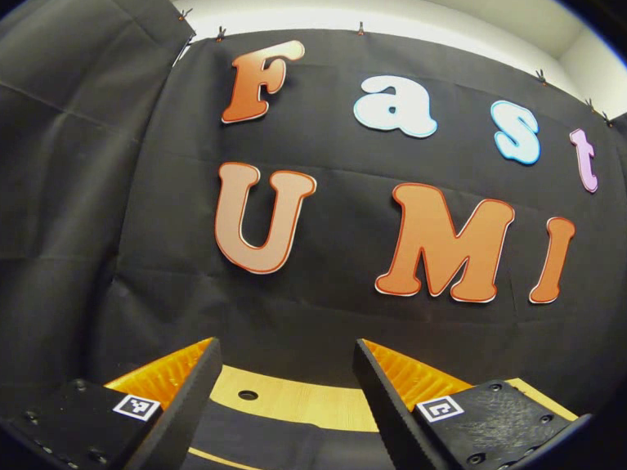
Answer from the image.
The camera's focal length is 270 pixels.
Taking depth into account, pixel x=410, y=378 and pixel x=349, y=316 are 25 inches apart.
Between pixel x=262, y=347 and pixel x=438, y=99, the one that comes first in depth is pixel x=438, y=99.
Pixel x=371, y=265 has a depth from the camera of 26 inches.
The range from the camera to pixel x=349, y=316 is 27 inches.
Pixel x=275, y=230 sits 27 inches from the camera.
